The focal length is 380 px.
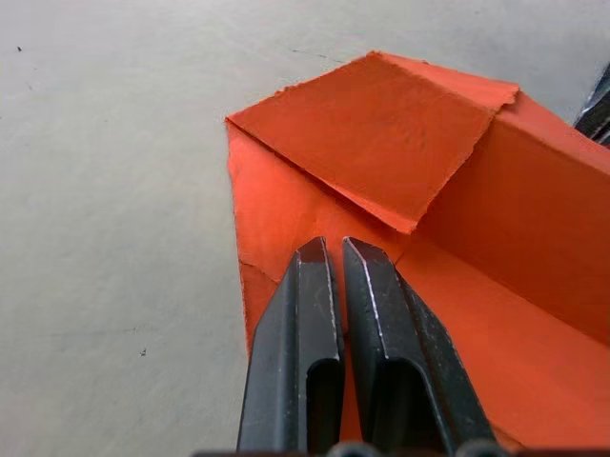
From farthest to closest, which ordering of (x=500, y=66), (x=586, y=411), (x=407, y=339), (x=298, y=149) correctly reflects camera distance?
(x=500, y=66) → (x=298, y=149) → (x=586, y=411) → (x=407, y=339)

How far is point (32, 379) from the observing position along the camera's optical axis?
0.267 feet

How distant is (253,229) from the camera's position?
0.11m

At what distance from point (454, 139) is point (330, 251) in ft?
0.18

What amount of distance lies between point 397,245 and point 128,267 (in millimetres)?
73

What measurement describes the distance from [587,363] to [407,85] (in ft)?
0.33

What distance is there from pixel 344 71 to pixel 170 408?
0.13 meters

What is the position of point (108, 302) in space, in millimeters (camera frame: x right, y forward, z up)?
(-49, 93, -19)

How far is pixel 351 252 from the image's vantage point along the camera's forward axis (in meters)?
0.09

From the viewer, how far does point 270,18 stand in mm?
160

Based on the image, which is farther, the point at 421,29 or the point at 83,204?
the point at 421,29

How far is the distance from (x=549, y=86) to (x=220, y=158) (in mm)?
141

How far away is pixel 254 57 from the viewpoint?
0.478 feet

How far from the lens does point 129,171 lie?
0.11 meters

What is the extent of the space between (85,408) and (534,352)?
0.358 ft

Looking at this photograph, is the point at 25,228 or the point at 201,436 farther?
the point at 25,228

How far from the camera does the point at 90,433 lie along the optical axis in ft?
0.25

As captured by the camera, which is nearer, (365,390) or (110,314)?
(365,390)

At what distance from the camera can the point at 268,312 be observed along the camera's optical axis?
71mm

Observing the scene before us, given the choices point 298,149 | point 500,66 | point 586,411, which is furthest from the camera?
point 500,66

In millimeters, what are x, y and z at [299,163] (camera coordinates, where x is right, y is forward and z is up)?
(-2, 120, 21)

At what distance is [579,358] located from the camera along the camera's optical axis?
98 mm

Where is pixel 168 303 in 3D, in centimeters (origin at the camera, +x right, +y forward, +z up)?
(-3.4, 9.4, -1.9)
